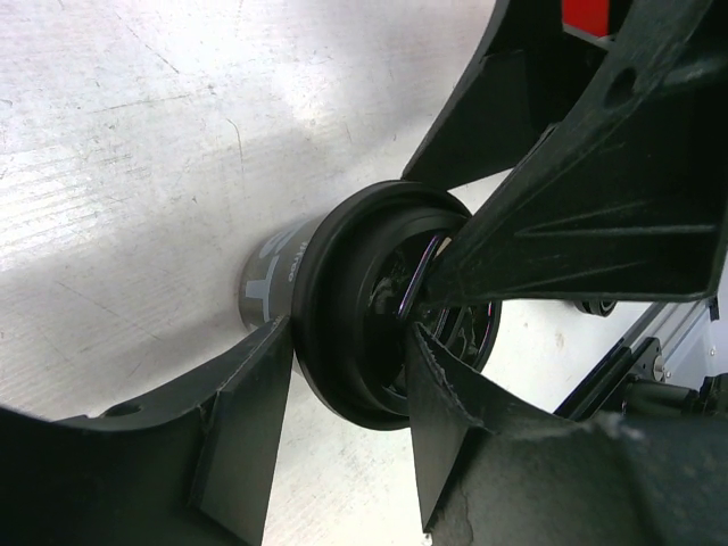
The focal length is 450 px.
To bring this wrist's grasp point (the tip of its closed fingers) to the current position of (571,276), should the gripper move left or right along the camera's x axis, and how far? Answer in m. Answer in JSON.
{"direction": "right", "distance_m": 0.069}

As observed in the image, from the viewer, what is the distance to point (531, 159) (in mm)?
121

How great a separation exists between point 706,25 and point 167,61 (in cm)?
19.7

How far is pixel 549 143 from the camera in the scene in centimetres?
11.7

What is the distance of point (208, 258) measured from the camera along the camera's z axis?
0.213m

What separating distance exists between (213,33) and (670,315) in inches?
23.66

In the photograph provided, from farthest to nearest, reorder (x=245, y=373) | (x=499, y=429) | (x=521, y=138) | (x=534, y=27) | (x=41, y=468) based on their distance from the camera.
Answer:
(x=521, y=138) → (x=534, y=27) → (x=245, y=373) → (x=499, y=429) → (x=41, y=468)

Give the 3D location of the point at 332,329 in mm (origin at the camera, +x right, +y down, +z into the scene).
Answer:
(-9, 16, 139)

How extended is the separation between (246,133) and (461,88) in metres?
0.106

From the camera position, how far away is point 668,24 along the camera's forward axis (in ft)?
0.294

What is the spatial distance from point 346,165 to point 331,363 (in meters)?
0.149

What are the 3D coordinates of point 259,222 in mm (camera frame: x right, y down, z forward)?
(-52, -29, 229)

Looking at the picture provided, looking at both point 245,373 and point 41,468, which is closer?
point 41,468

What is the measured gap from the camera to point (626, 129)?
10.7cm

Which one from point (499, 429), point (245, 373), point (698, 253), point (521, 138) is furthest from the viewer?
point (521, 138)

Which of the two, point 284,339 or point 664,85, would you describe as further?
point 284,339

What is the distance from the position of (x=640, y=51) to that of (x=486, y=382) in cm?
7.9

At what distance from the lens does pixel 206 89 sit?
0.691 ft

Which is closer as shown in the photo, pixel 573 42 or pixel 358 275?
pixel 358 275

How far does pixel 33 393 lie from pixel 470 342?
0.171 m

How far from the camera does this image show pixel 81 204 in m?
0.181

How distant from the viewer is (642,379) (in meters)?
0.467

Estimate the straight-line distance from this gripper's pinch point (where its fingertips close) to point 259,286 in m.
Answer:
0.057

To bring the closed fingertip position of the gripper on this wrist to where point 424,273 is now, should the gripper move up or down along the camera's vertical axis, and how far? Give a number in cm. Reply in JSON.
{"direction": "up", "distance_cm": 1.9}

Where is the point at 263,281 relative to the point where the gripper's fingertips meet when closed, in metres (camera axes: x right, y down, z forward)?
(-0.036, -0.016, 0.038)

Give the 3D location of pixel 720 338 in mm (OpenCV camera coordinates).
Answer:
(537, 90, 661)

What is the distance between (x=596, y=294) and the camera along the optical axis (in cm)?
13.1
